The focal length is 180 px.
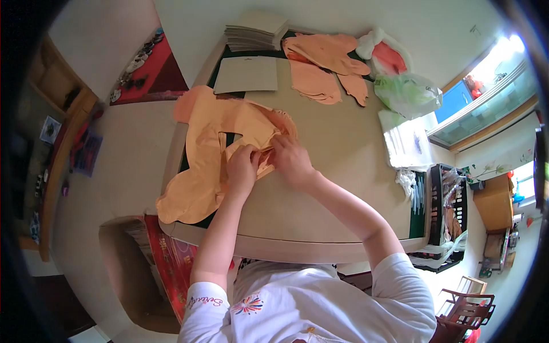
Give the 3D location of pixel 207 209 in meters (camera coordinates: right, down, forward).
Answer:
(-0.178, 0.097, 0.405)

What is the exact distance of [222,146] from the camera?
454 millimetres

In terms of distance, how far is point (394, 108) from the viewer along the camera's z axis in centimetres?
49.1

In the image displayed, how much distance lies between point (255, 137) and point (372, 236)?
36.7 cm

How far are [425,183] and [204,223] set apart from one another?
778 mm

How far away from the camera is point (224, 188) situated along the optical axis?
0.432 meters

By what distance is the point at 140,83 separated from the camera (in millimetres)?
1476

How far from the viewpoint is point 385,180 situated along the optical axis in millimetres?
479

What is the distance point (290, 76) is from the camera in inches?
21.08

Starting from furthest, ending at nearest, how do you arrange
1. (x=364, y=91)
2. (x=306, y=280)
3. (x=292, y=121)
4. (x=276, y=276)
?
(x=364, y=91) > (x=292, y=121) > (x=276, y=276) > (x=306, y=280)

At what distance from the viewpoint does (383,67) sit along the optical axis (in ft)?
1.922

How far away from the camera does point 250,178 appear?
15.14 inches

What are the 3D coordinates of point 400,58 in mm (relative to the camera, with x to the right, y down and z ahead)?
(582, -533, 562)

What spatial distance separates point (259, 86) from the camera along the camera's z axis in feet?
1.626

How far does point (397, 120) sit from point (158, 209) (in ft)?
2.722

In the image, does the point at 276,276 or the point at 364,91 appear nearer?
the point at 276,276

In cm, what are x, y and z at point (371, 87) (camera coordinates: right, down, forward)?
(36.7, -32.6, 57.0)

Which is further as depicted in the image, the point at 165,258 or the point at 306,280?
the point at 165,258

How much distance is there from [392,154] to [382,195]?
0.141 metres

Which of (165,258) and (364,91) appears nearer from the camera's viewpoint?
(165,258)

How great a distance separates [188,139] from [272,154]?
0.780ft

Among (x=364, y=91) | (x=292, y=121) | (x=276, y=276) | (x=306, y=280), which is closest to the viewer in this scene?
(x=306, y=280)

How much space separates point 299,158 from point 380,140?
31.8 cm
